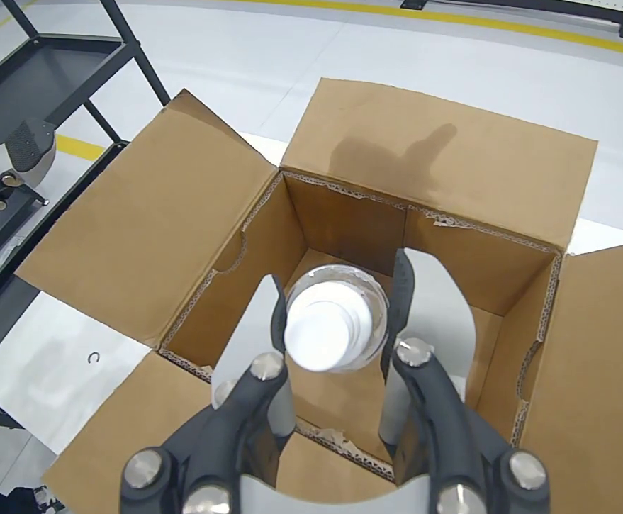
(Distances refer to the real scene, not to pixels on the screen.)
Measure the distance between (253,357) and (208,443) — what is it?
25 millimetres

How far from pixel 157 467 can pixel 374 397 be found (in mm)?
360

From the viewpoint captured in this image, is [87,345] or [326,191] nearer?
[326,191]

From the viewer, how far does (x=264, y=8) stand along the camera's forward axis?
89.56 inches

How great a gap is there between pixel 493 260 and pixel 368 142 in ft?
0.589

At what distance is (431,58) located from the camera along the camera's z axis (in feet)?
5.729

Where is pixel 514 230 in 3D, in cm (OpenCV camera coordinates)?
(18.2, -2.0, 29.3)

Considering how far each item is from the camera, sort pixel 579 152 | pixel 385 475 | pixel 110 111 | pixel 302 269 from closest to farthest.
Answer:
pixel 385 475, pixel 579 152, pixel 302 269, pixel 110 111

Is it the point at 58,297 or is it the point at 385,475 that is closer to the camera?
the point at 385,475

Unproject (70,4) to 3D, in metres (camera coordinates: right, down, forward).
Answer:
(-1.982, -2.054, 2.855)

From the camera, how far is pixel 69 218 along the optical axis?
326 millimetres

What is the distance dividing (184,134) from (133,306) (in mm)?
183

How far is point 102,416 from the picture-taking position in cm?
27.6

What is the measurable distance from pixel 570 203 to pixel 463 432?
0.313 metres

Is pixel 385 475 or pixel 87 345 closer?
pixel 385 475

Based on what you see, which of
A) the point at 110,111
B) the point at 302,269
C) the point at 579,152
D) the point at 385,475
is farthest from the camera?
the point at 110,111

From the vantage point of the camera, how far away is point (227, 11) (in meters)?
2.329

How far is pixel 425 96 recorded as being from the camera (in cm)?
35.7

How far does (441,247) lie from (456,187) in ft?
0.232

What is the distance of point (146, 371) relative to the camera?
29.4cm

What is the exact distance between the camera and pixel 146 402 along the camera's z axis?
0.912 feet

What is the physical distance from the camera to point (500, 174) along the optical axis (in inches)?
12.26

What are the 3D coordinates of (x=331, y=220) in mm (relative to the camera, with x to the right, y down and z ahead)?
(21, -38, 428)
